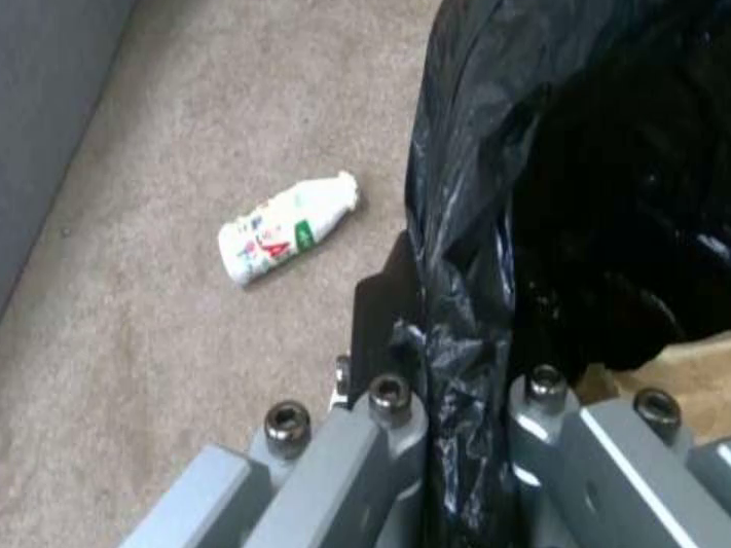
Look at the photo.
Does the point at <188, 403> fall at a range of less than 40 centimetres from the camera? No
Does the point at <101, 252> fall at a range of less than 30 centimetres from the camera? No
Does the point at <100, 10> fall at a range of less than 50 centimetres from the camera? No
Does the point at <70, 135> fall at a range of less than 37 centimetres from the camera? No
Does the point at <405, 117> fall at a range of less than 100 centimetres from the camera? Yes
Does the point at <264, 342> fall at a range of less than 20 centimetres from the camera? No
